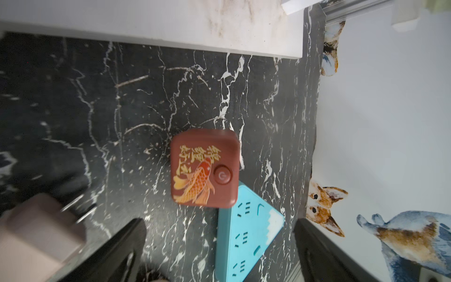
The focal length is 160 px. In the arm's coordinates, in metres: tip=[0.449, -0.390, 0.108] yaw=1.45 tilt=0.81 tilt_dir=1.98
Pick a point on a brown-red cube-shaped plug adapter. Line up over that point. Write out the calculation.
Brown-red cube-shaped plug adapter: pixel (204, 150)
Spot straight below the gripper: (189, 204)
Error right in the picture ≈ 0.008 m
Error up in the picture ≈ 0.040 m
Picture right, in the arm's axes = (cos(yaw), sin(yaw)) = (cos(1.45), sin(1.45)) = (0.121, 0.993)
Picture up, in the arm's axes = (-sin(yaw), cos(yaw)) = (-0.993, 0.121)
Move = error right * picture right + error up * picture up = 0.008 * (0.121, 0.993) + 0.040 * (-0.993, 0.121) = (-0.039, 0.013) m
New position = tip + move = (0.449, -0.390) + (-0.039, 0.013) = (0.410, -0.377) m
Length of the move = sqrt((-0.039)^2 + 0.013^2) = 0.041 m
Lined up already (within 0.02 m)? 0.041 >= 0.02, so no
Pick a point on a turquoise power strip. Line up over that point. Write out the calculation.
Turquoise power strip: pixel (249, 223)
Spot straight below the gripper: (189, 204)
Error right in the picture ≈ 0.102 m
Error up in the picture ≈ -0.066 m
Picture right, in the arm's axes = (cos(yaw), sin(yaw)) = (cos(1.45), sin(1.45)) = (0.121, 0.993)
Picture up, in the arm's axes = (-sin(yaw), cos(yaw)) = (-0.993, 0.121)
Move = error right * picture right + error up * picture up = 0.102 * (0.121, 0.993) + (-0.066) * (-0.993, 0.121) = (0.078, 0.093) m
New position = tip + move = (0.449, -0.390) + (0.078, 0.093) = (0.527, -0.297) m
Length of the move = sqrt(0.078^2 + 0.093^2) = 0.121 m
Lined up already (within 0.02 m)? 0.121 >= 0.02, so no
